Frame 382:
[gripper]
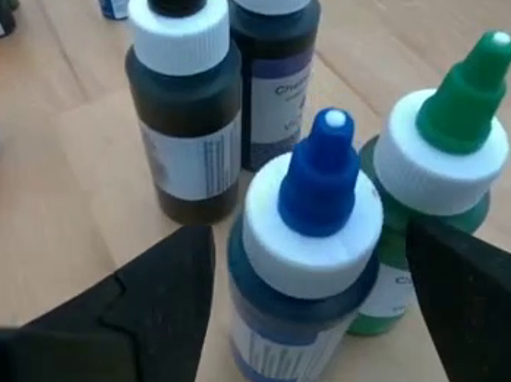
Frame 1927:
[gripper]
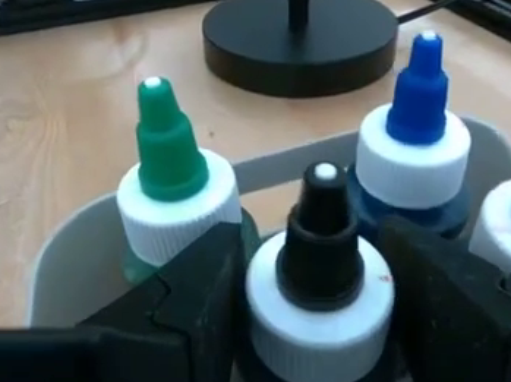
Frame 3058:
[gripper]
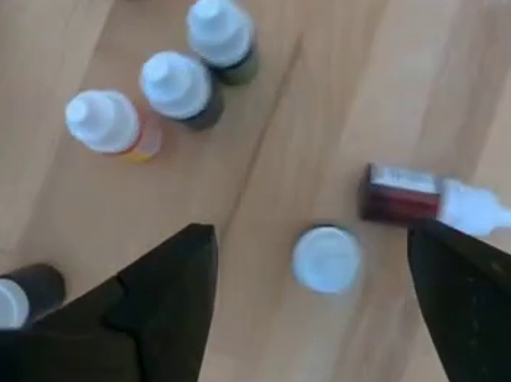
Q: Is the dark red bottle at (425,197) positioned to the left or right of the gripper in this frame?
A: right
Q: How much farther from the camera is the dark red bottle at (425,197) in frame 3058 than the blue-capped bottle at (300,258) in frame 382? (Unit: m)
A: 0.053
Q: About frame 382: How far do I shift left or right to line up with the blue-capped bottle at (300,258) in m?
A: left 0.004
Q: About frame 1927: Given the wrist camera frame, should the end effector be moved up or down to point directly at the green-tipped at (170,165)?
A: up
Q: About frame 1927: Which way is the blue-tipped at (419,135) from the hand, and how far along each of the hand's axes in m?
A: right 0.026; up 0.020; forward 0.011
